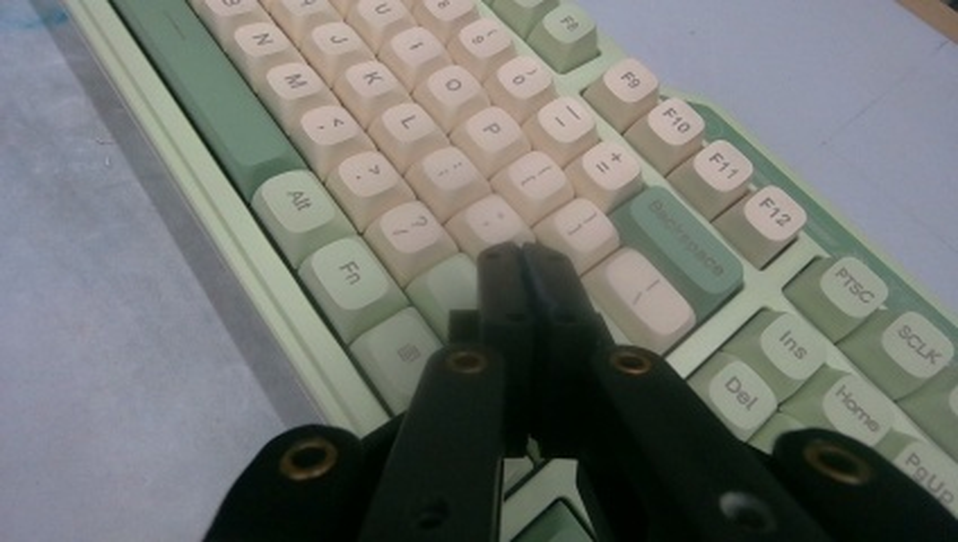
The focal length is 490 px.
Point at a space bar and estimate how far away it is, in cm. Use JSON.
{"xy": [254, 152], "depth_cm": 12.5}
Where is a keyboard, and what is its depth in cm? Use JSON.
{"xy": [387, 134], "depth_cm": 13.4}
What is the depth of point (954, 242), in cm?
20.0
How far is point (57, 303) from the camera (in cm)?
12.6
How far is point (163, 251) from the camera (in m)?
0.138
